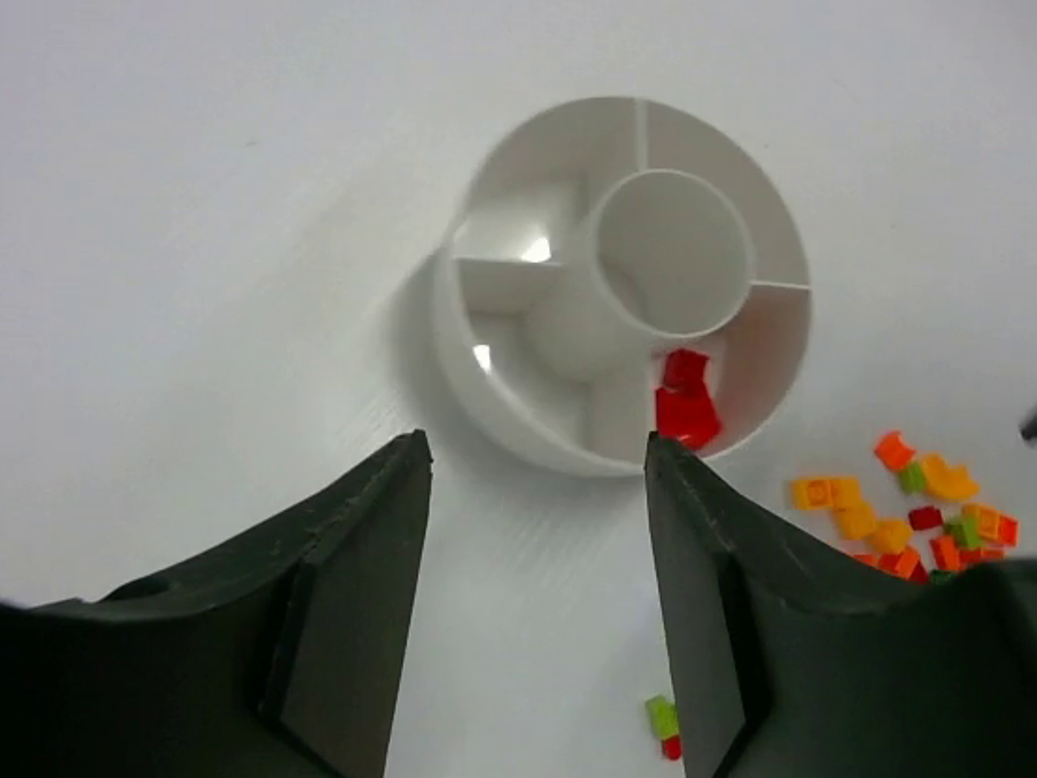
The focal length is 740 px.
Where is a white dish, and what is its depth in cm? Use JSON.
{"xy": [557, 308], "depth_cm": 28.4}
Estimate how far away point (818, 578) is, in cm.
7.6
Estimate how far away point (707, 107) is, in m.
0.41
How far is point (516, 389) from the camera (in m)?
0.33
